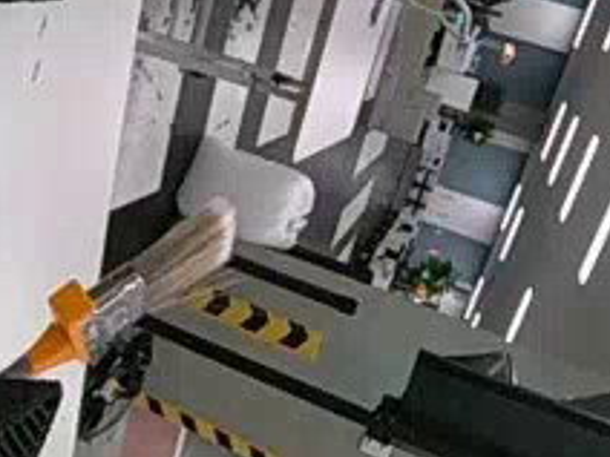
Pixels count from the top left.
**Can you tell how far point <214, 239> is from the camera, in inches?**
12.2 in

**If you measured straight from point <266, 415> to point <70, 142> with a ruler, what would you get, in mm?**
2443 mm

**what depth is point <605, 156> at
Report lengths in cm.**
736.4 cm

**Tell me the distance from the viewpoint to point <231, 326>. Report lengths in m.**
2.821 m

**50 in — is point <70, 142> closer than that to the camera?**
yes

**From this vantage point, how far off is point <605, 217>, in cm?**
639.9 cm

